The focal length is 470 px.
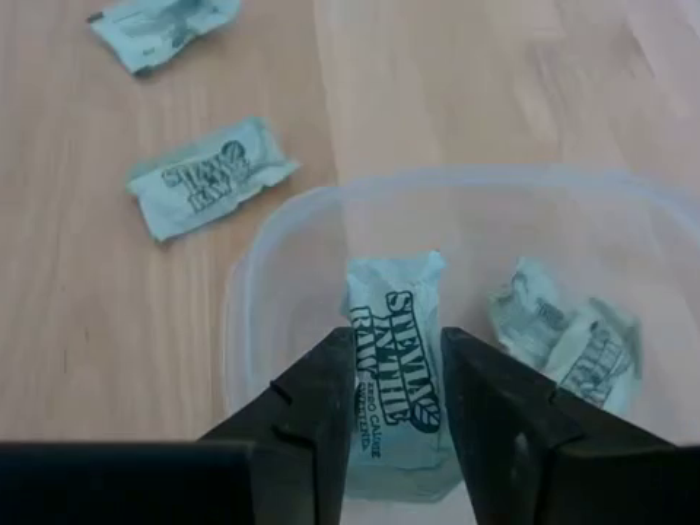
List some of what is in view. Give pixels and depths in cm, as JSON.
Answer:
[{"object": "packet", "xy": [394, 363], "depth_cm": 9.7}]

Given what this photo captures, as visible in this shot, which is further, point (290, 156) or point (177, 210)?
point (290, 156)

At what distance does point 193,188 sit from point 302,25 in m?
0.101

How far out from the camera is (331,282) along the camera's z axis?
6.24 inches

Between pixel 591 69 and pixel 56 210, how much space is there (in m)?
0.252

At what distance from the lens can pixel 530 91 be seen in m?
0.225

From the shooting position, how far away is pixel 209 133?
17.2 cm

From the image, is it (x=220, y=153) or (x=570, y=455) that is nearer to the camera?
(x=570, y=455)

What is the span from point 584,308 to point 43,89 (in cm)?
20.3

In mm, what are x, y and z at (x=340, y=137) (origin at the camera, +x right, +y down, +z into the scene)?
(-4, -49, 187)

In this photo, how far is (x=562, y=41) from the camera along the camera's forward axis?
0.817 feet

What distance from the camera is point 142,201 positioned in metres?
0.151

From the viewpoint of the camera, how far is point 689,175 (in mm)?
224

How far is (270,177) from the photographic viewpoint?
169 mm

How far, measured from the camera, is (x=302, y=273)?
0.518 feet

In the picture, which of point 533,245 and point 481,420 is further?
point 533,245

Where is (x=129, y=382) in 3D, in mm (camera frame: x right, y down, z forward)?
(-62, 34, 132)

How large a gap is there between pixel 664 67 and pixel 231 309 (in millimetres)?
268
